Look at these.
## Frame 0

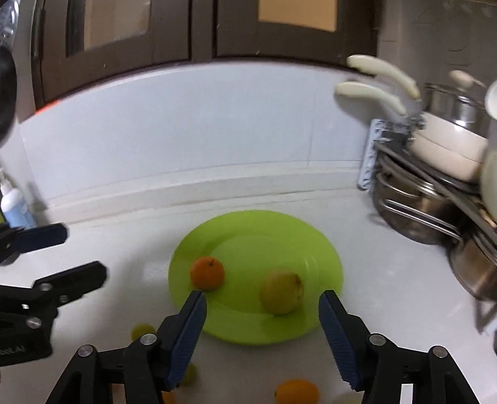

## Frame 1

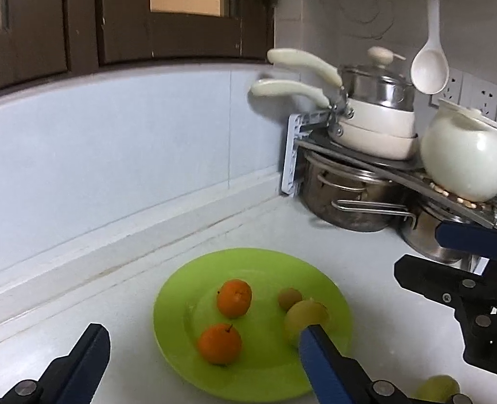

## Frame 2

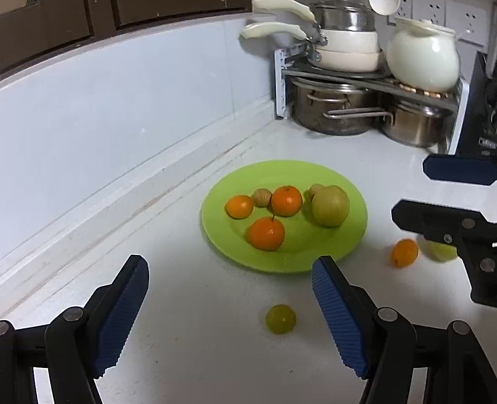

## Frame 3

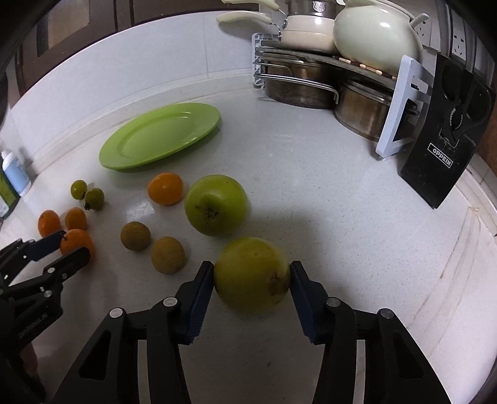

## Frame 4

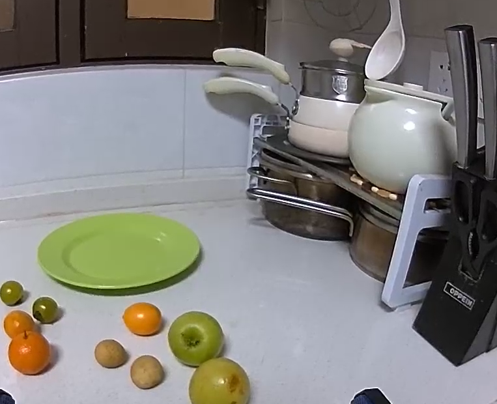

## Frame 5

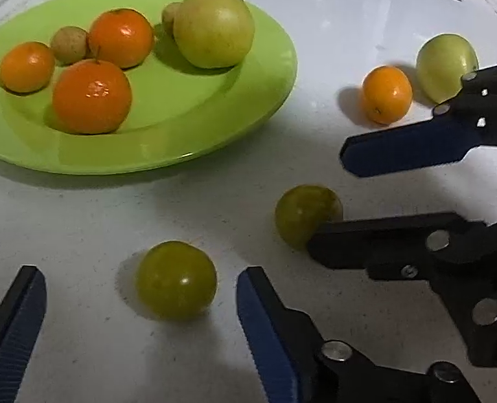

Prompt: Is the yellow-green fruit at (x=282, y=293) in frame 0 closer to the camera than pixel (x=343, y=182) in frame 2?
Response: yes

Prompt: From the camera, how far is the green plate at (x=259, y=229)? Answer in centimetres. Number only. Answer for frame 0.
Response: 35.0

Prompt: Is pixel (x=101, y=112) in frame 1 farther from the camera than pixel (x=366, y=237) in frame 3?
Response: yes

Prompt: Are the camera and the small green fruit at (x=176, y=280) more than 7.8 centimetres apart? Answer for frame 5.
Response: yes

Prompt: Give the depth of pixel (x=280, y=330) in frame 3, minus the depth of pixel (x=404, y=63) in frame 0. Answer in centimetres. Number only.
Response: -22.8

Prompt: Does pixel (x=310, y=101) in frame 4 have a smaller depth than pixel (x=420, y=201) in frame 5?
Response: no

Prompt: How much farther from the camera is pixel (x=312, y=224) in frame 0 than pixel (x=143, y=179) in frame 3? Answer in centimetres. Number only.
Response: 16.0

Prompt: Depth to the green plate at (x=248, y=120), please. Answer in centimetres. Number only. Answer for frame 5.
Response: 19.3

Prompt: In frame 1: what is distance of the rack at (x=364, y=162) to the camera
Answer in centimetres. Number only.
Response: 45.4

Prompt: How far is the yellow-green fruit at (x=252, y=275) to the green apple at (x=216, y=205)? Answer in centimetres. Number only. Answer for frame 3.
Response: 5.9

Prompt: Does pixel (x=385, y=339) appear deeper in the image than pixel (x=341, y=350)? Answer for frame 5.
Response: yes

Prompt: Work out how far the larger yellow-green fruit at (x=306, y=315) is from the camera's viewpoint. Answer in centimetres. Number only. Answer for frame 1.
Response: 26.8

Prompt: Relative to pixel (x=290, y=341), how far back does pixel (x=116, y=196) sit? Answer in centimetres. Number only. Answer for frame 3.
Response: 8.9

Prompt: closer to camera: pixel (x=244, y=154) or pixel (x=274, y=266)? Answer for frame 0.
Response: pixel (x=274, y=266)

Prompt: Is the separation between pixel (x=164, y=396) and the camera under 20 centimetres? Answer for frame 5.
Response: yes

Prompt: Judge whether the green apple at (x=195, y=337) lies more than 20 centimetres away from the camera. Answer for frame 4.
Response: yes

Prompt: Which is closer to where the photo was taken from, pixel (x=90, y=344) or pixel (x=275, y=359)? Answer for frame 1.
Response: pixel (x=90, y=344)

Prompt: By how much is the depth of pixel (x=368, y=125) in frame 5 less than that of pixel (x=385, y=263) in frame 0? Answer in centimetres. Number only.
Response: 6.4

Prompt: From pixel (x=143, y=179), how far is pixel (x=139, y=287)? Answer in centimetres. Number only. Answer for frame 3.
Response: 14.2

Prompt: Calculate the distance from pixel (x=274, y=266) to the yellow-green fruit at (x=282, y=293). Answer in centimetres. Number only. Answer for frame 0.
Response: 8.1

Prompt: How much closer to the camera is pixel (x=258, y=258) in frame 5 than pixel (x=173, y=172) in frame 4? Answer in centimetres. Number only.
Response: 56.7

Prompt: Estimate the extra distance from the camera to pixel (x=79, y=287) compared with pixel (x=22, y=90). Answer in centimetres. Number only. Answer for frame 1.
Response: 7.3

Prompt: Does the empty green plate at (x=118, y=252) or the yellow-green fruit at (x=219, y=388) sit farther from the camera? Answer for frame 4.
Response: empty green plate

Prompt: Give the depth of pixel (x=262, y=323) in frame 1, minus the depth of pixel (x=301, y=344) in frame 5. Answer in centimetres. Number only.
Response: 22.6

